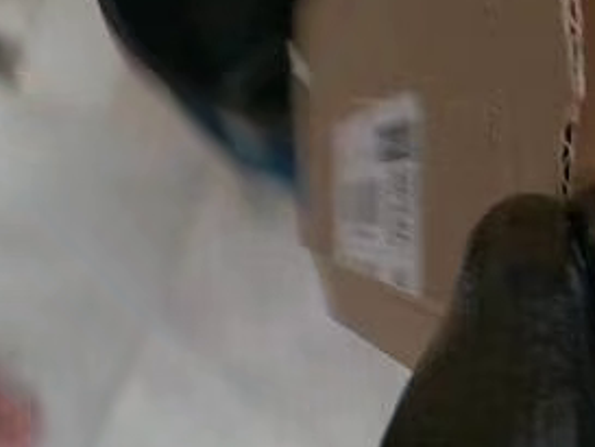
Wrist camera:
point (31, 29) depth (from camera): 36in.
farther of point (393, 129) and point (203, 349): Point (203, 349).
depth difference (point (40, 417) farther than point (565, 199)): 28in.
point (86, 197) range from camera: 33in.
line length point (393, 129) to point (86, 197): 26in.
3D dist point (565, 199) to point (40, 417): 30in.
depth reading for point (64, 20): 35in.
